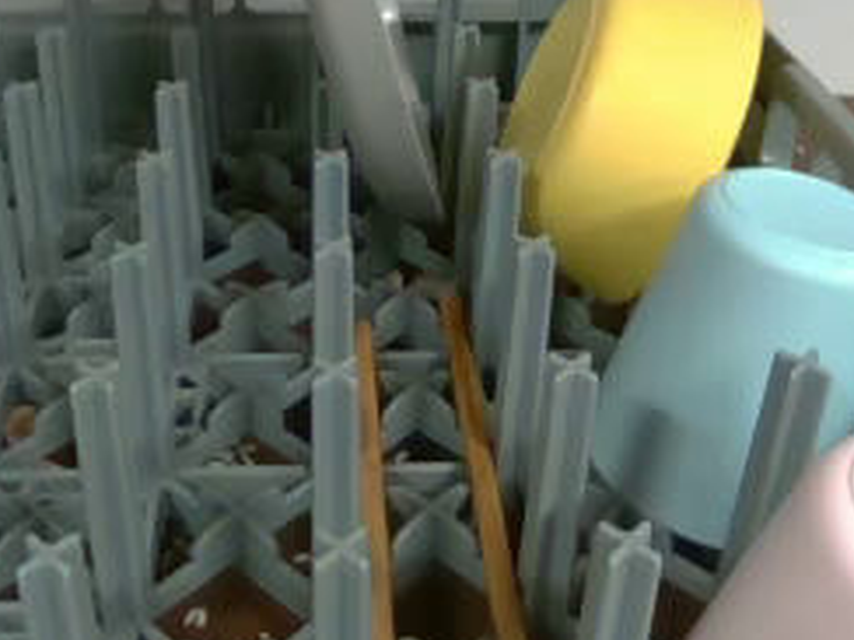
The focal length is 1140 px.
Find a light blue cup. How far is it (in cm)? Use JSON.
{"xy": [785, 274], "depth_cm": 27.4}
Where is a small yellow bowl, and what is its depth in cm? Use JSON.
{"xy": [631, 103], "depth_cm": 34.2}
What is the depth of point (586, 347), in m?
0.397
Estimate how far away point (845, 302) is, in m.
0.273
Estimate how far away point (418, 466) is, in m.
0.339
